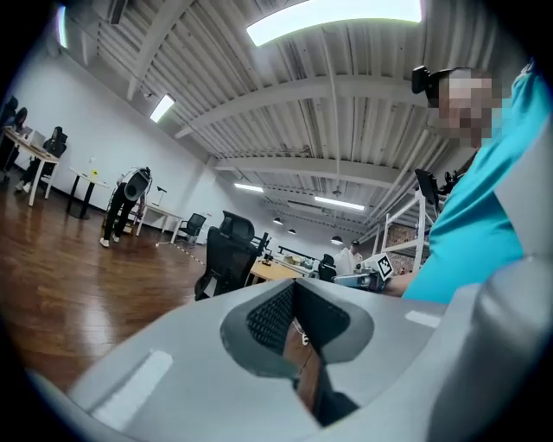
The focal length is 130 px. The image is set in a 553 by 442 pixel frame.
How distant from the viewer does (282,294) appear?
76mm

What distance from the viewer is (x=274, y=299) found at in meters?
0.069

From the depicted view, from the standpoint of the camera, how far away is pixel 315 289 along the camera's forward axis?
75mm

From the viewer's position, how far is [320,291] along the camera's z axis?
7.3 cm

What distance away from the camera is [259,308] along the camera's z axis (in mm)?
60

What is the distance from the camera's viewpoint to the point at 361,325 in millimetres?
41

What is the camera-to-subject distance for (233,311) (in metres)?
0.055

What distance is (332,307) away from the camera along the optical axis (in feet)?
0.194
